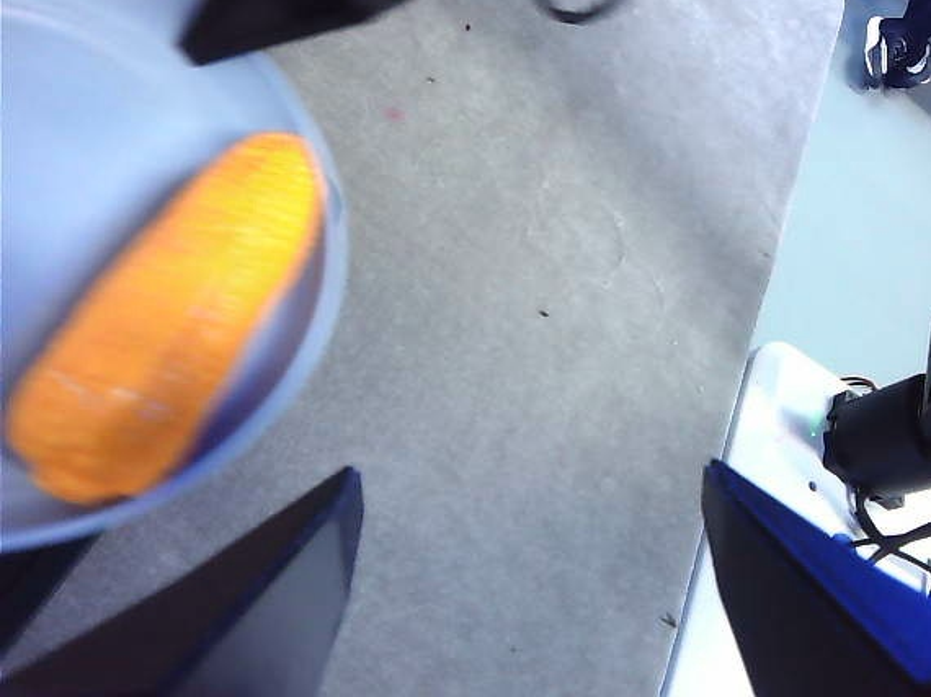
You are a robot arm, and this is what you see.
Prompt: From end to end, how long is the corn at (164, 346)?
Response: 15.8 centimetres.

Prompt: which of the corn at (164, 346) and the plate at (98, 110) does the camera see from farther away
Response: The plate.

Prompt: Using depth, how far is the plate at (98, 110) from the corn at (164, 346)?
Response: 11.7 centimetres.

